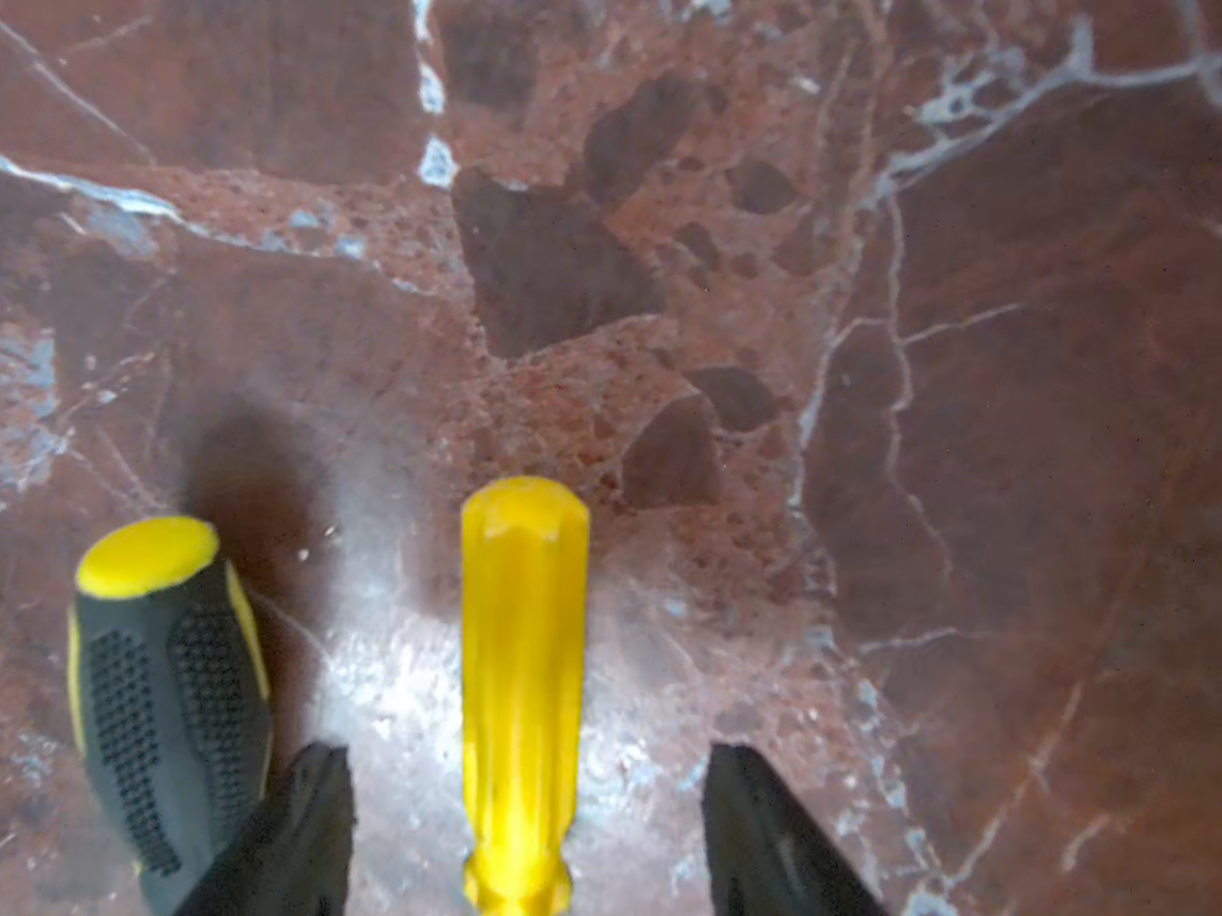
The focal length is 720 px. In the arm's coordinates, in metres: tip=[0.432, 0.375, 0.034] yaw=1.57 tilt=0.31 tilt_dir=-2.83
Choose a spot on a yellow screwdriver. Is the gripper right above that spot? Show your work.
Yellow screwdriver: at (524, 695)
Where the gripper would land: (534, 746)
Error right in the picture ≈ -0.001 m
Error up in the picture ≈ 0.007 m
Picture right, in the arm's axes = (cos(yaw), sin(yaw)) = (cos(1.57), sin(1.57)) = (0.001, 1.000)
Picture up, in the arm's axes = (-sin(yaw), cos(yaw)) = (-1.000, 0.001)
Move = error right × picture right + error up × picture up = -0.001 × (0.001, 1.000) + 0.007 × (-1.000, 0.001) = (-0.007, -0.001) m
Goal = tip + move = (0.432, 0.375) + (-0.007, -0.001) = (0.425, 0.374) m
Distance to move = √((-0.007)² + (-0.001)²) = 0.007 m
Lined up (within 0.02 m)? 0.007 < 0.02, so yes
